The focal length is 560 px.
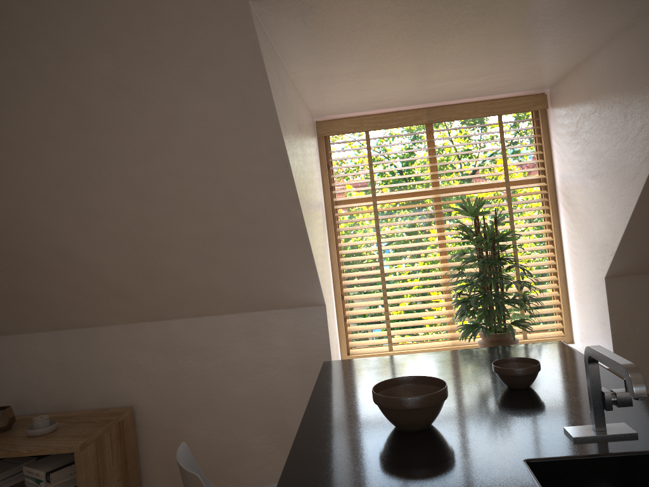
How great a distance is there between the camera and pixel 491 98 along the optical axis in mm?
3528

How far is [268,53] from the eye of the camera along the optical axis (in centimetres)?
198

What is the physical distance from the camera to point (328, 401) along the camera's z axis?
1838 mm

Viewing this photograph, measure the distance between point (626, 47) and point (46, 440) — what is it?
316cm

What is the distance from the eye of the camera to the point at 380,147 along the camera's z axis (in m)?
3.68

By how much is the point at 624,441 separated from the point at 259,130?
1.49m

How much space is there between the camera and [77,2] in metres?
1.69

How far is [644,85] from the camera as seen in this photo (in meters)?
2.28

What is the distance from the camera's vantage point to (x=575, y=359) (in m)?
2.03

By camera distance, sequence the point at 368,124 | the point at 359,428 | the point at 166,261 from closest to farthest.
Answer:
the point at 359,428 → the point at 166,261 → the point at 368,124

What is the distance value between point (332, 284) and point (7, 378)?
1.95 metres

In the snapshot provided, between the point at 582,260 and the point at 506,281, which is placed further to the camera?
the point at 582,260

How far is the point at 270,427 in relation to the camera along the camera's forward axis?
304 centimetres

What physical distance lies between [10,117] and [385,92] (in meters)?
1.83

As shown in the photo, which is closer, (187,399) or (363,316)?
(187,399)

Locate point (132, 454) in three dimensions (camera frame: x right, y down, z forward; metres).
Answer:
(-1.03, 1.26, 3.01)

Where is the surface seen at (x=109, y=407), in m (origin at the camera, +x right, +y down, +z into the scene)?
(-1.20, 1.04, 3.12)

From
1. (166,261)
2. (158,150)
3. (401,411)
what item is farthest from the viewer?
(166,261)

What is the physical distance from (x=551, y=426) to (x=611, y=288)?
5.68 feet

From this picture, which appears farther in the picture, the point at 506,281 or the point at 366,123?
the point at 366,123

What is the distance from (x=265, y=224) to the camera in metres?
2.50

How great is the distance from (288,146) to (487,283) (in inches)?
61.8

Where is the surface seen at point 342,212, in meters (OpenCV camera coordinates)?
(0.12, -0.05, 3.70)
